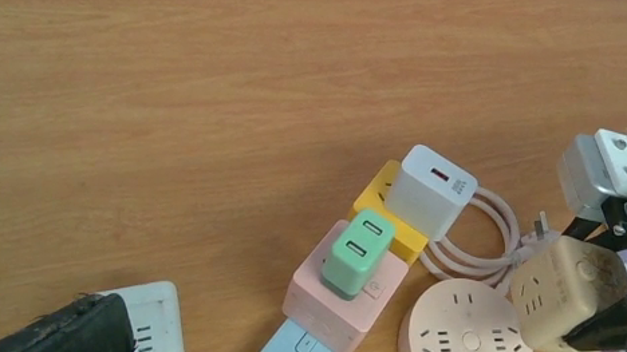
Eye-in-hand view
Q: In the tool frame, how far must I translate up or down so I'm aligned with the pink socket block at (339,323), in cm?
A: 17.6 down
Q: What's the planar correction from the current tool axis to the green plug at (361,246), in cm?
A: 0.8 to the left, then 11.7 down
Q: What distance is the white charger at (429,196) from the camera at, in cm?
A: 34.5
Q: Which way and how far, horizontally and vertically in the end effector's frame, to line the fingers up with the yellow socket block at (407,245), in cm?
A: 2.3 to the right, then 15.4 down
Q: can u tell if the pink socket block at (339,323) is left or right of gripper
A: left
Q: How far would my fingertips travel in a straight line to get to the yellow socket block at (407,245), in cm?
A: 27.7
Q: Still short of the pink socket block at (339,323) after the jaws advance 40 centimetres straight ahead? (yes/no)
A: no
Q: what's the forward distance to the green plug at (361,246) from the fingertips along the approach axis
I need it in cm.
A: 17.7
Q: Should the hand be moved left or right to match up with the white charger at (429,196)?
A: right
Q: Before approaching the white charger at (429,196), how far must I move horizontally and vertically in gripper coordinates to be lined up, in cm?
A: 3.5 to the right, then 11.0 down
